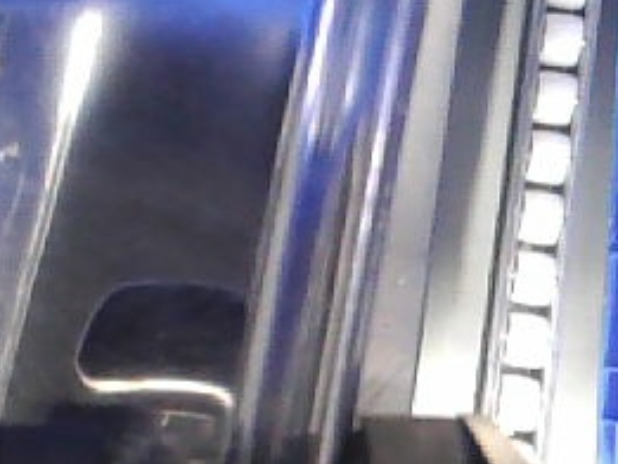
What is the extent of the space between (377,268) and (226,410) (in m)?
0.070

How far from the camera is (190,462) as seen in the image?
0.197 meters

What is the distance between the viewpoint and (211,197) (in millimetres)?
193

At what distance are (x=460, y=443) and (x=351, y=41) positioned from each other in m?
0.062

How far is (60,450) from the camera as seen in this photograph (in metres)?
0.108

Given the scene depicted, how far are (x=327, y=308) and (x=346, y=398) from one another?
0.011 meters

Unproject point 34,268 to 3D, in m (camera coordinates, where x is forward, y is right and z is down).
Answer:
(0.202, -0.048, 0.006)

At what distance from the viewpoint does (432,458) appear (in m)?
0.111

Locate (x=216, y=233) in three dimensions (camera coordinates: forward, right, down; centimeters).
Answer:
(19.1, -1.5, 0.0)

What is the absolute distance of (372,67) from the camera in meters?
0.146

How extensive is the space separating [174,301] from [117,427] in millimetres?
24

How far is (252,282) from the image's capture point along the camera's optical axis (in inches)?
6.57

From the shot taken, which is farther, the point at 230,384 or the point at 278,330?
the point at 230,384

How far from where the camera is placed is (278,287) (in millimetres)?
139

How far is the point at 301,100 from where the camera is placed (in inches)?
6.76

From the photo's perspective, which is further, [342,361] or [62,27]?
[62,27]
